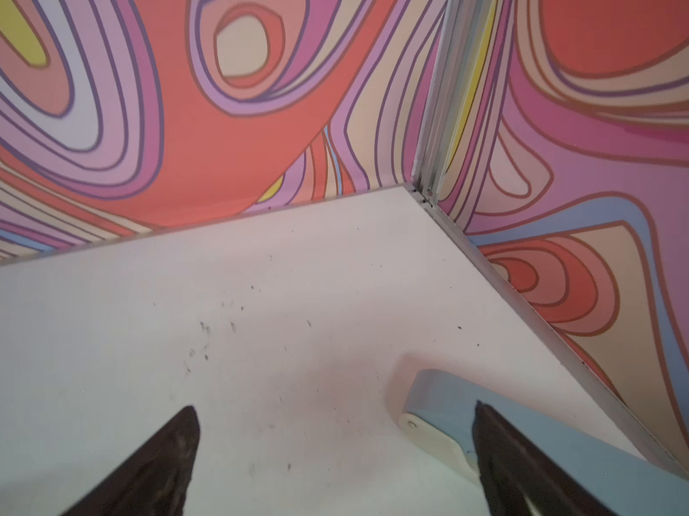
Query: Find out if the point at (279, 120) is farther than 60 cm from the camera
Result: No.
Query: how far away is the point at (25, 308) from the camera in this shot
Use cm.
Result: Its depth is about 28.3 cm.
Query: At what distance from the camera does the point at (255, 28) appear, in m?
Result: 0.307 m, roughly.
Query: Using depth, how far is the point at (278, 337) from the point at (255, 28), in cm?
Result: 30.7 cm or so.
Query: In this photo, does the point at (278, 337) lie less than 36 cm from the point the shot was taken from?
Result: Yes.
